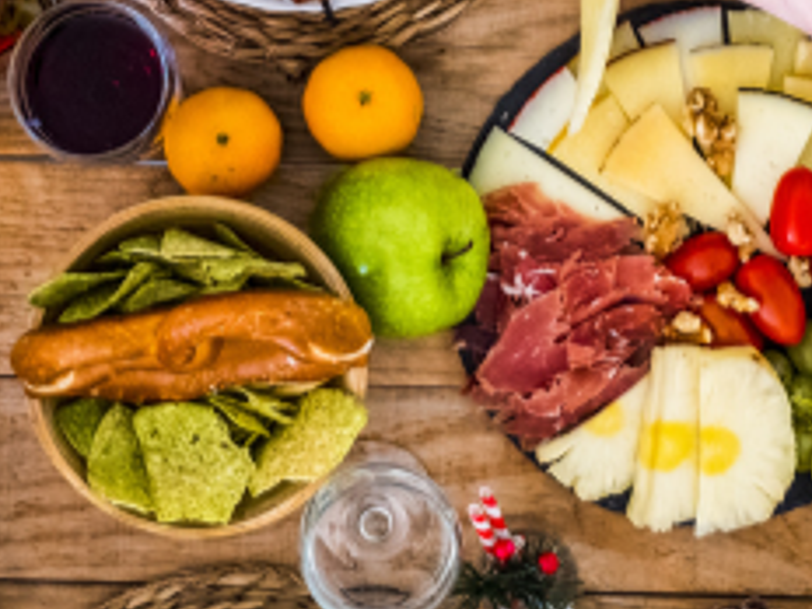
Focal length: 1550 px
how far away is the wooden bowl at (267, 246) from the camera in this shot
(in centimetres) around 75.9 cm
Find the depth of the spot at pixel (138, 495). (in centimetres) around 73.3 cm
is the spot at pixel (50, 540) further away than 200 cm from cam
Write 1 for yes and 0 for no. 0
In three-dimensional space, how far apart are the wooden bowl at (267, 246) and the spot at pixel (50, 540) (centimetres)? around 19.9 cm
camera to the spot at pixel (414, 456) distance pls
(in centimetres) around 81.5 cm
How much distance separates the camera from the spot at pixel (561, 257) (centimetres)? around 80.3 cm
